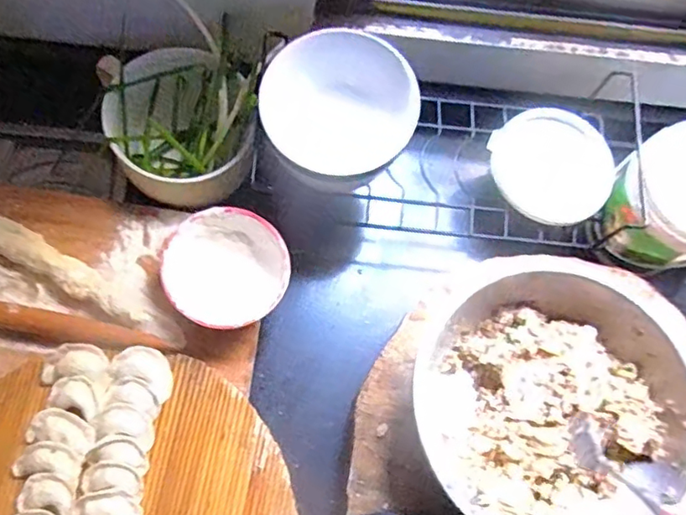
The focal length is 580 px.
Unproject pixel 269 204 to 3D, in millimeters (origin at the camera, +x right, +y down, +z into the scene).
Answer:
(-79, -53, 614)

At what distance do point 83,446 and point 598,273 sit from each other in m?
0.510

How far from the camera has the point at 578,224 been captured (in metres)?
0.623

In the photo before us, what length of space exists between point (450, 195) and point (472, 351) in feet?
0.606

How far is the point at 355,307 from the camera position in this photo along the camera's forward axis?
642 millimetres

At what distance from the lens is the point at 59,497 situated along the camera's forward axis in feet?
1.525

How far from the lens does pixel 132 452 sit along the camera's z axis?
479 mm

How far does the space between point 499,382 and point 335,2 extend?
1.246ft

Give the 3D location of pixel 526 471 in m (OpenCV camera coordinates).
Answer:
(0.154, 0.183, 0.482)

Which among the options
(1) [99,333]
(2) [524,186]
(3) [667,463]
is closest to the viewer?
(3) [667,463]

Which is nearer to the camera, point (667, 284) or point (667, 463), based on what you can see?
point (667, 463)

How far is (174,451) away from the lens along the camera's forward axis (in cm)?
49.9

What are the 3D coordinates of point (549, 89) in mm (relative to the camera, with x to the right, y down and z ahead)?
(211, -169, 645)

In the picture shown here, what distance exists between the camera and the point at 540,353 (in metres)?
0.504

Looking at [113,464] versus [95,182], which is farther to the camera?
[95,182]

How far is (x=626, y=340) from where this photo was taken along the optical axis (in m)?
0.515

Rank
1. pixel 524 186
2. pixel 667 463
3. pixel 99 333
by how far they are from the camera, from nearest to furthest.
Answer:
pixel 667 463 < pixel 99 333 < pixel 524 186

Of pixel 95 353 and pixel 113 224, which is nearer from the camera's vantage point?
pixel 95 353

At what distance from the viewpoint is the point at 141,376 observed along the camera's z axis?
0.504 metres

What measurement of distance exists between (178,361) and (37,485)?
6.37 inches

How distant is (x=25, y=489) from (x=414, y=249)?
0.473 meters

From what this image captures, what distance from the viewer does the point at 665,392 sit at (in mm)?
495

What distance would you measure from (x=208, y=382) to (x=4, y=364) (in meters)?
0.193
